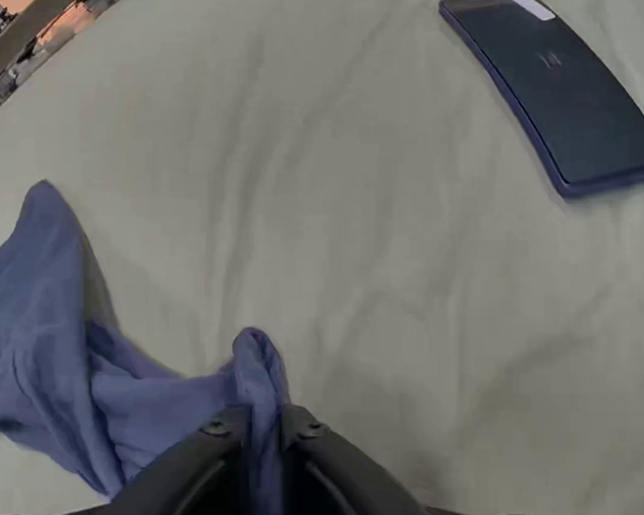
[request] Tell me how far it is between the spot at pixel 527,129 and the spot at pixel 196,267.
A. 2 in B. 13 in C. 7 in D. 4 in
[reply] C
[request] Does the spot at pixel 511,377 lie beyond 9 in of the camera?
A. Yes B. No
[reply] B
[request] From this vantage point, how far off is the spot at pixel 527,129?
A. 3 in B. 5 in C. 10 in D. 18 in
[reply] B
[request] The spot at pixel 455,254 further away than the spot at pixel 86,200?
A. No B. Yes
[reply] A
